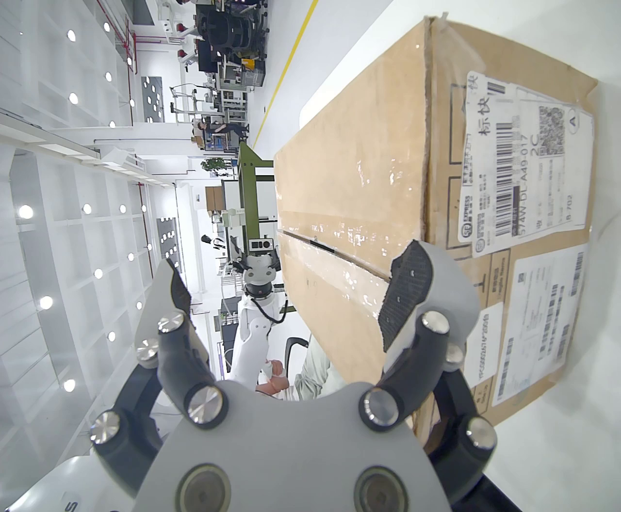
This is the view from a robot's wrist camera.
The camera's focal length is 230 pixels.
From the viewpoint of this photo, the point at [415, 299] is 3.2 inches away.
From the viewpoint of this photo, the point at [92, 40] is 163.9 inches away.
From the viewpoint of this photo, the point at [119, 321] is 210.3 inches away.
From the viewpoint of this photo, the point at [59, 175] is 165.2 inches away.
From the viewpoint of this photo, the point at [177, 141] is 211.2 inches away.
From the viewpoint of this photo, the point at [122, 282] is 222.4 inches away.
